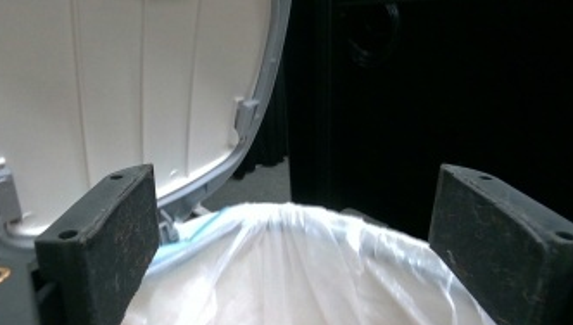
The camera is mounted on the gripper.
How much extra distance from the camera does the liner at pixel [299, 303] have compared with the surface at [12, 137]?
=> 11.6 centimeters
depth from camera for the surface at [106, 14]
=> 15.9 centimeters
Of the surface at [325, 282] and the surface at [306, 109], which lies nearer to the camera?
=> the surface at [325, 282]
What's the distance from my viewpoint to the surface at [508, 267]?
=> 7.5 centimeters
Estimate how far from the lens the surface at [308, 54] is.
=> 132.5 centimeters
From the camera's point of view, is the surface at [442, 118] more than 60 centimeters away? (yes/no)
=> yes
Please compute the straight-line distance between the surface at [306, 109] and the liner at pixel [299, 303].
=> 117.2 centimeters
How far is the surface at [508, 267] to the surface at [12, 137]?
=> 17.8 centimeters
